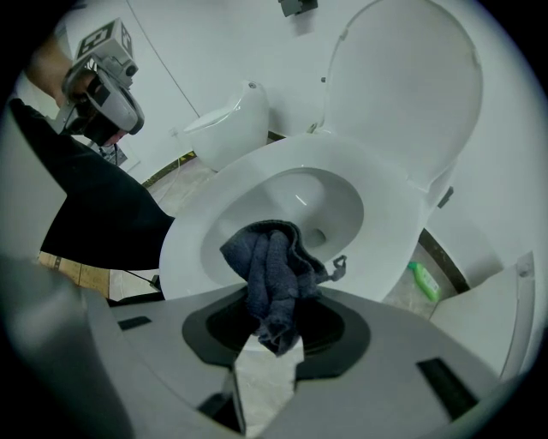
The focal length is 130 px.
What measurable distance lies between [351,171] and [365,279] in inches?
8.43

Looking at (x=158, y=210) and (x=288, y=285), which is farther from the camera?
(x=158, y=210)

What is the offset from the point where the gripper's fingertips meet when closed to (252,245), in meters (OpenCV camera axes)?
(-0.014, -0.032, 0.001)

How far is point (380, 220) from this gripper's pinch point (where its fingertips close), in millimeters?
185

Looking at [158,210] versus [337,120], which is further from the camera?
[337,120]

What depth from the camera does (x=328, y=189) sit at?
12.12 inches

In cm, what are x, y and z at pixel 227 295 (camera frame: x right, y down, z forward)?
(-3.3, 5.0, 7.7)

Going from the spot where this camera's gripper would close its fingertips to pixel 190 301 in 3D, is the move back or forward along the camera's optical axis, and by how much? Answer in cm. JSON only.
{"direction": "back", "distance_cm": 4.5}

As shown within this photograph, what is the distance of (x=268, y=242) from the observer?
0.356 feet

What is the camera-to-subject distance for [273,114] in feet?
3.323

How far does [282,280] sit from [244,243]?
1.73 inches

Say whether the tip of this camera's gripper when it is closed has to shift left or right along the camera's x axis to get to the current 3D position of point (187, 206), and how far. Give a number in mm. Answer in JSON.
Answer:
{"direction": "left", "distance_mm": 165}

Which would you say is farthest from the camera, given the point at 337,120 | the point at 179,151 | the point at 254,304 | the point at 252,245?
the point at 179,151

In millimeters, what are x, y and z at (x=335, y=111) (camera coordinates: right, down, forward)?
(159, -298, 269)

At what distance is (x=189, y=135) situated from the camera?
2.308ft

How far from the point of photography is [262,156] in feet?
0.952

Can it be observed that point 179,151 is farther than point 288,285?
Yes

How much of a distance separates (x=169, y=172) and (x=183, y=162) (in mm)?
237

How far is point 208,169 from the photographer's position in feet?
3.684

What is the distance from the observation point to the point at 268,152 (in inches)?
11.56

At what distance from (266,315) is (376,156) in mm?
363

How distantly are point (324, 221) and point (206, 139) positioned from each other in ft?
3.022

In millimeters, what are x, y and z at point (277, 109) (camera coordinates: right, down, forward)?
(12, -974, 920)

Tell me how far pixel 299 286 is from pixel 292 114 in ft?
3.803

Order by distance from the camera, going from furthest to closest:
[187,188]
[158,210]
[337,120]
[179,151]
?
[179,151], [187,188], [337,120], [158,210]

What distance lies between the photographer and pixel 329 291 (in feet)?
0.275

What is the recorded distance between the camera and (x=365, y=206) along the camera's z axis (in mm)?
201
